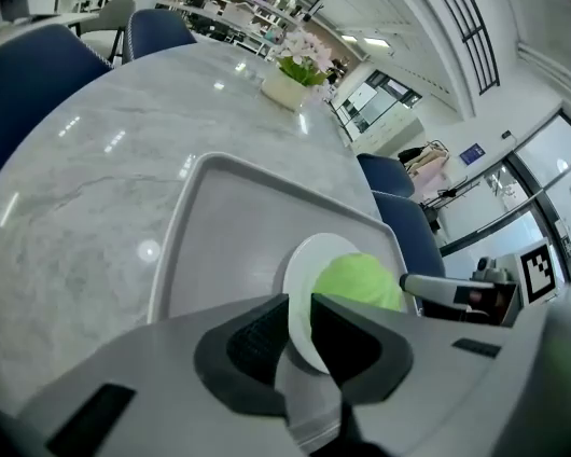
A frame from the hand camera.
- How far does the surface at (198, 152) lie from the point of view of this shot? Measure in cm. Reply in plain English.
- The surface at (198, 152) sits 17.9 cm from the camera.
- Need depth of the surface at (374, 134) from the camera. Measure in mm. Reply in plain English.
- The surface at (374, 134) is at a depth of 3187 mm.
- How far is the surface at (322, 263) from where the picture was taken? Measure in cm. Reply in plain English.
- From the lens, the surface at (322, 263) is about 17.2 cm away.
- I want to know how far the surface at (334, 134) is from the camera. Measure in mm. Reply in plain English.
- Looking through the camera, the surface at (334, 134) is about 512 mm away.
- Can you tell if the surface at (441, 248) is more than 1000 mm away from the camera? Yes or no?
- yes
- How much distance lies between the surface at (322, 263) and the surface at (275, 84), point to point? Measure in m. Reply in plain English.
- In the real scene, the surface at (322, 263) and the surface at (275, 84) are separated by 0.436 m, point to point.
